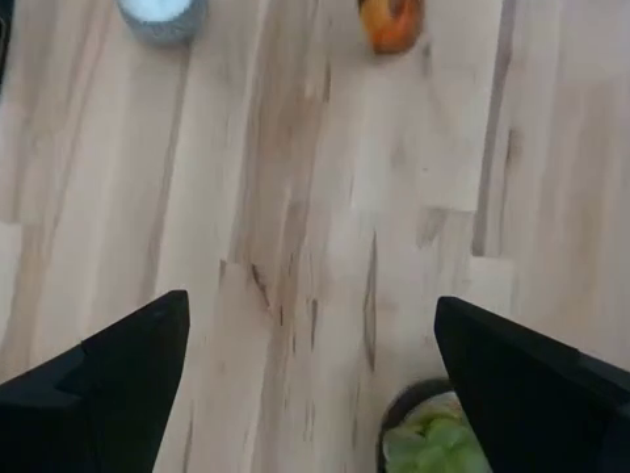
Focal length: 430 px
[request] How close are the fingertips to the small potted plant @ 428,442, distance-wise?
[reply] 16.6 centimetres
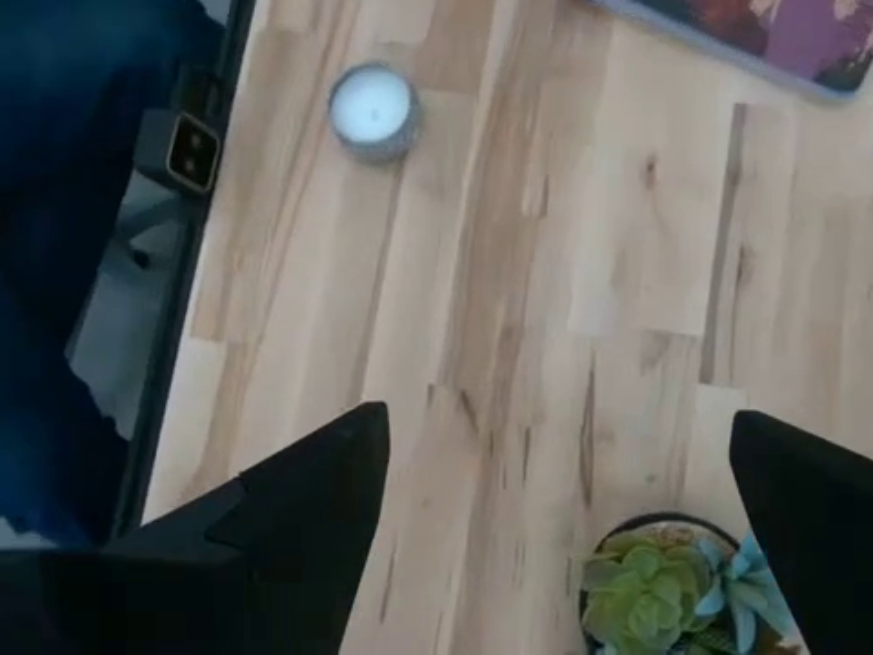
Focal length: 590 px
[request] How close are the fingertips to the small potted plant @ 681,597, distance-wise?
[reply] 23.9 centimetres
